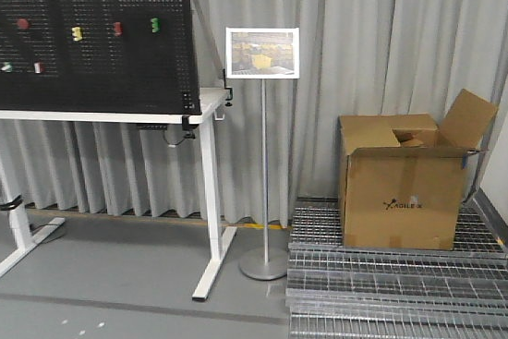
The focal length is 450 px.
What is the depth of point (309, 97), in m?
2.482
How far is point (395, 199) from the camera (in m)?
1.983
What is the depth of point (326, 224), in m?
2.366
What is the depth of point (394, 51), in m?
2.314
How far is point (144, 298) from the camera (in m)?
2.141
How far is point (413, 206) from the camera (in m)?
1.992
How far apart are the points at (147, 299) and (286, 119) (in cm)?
116.3
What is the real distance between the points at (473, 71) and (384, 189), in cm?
83.5
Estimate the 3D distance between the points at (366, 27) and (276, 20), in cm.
45.9
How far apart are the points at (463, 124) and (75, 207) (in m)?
2.382
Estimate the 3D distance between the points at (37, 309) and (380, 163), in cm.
167.5
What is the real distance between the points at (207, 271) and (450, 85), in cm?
155.1
